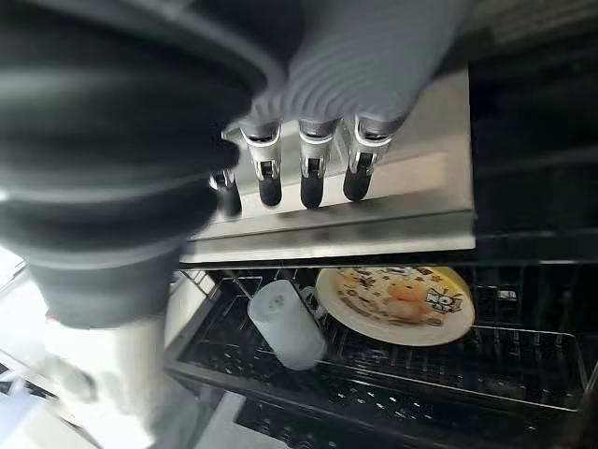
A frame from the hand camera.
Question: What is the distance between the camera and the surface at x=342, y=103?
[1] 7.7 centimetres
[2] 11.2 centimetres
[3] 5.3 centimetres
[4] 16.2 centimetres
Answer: [1]

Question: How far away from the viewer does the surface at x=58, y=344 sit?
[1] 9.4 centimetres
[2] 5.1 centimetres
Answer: [1]

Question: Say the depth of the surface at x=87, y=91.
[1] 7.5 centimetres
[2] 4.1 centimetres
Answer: [2]

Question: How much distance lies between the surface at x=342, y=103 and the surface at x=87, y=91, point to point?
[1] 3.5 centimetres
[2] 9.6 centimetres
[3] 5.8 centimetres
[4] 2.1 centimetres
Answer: [3]

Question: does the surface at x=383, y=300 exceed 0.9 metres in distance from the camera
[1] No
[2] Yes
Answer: [1]

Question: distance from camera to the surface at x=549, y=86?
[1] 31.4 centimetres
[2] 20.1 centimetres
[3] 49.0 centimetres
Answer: [2]

